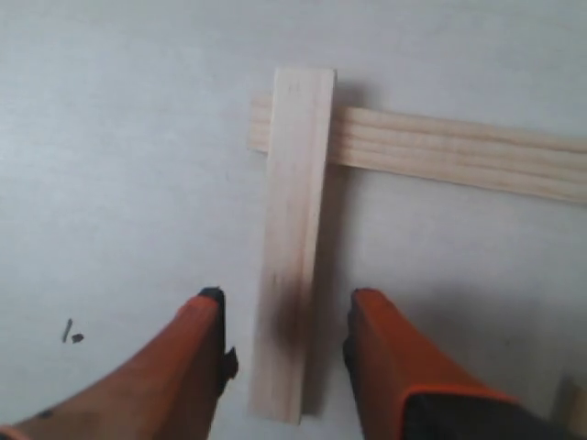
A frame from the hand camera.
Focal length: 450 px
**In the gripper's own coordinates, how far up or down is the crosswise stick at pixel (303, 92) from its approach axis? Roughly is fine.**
Up by 6 centimetres.

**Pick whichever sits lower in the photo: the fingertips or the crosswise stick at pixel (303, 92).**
The fingertips.

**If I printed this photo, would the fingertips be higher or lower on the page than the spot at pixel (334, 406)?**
Higher.

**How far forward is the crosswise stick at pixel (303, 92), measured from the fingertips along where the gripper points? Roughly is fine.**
Approximately 3 centimetres.

